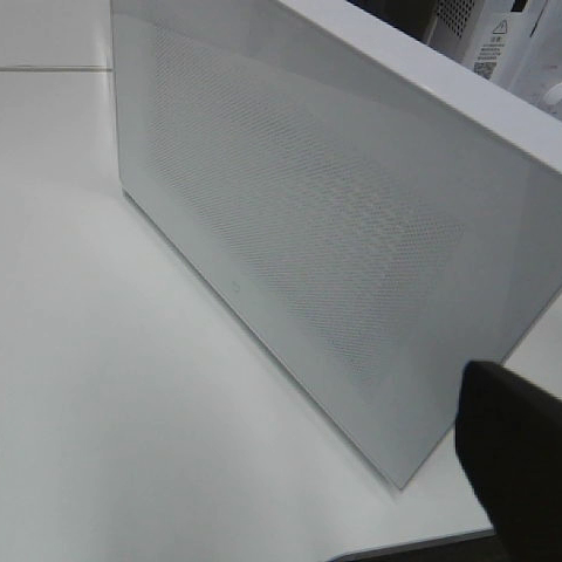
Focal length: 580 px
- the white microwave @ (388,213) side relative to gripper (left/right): Right
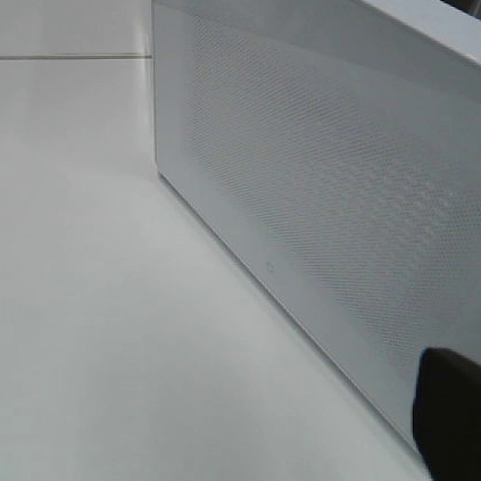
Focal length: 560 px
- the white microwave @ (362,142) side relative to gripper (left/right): Right
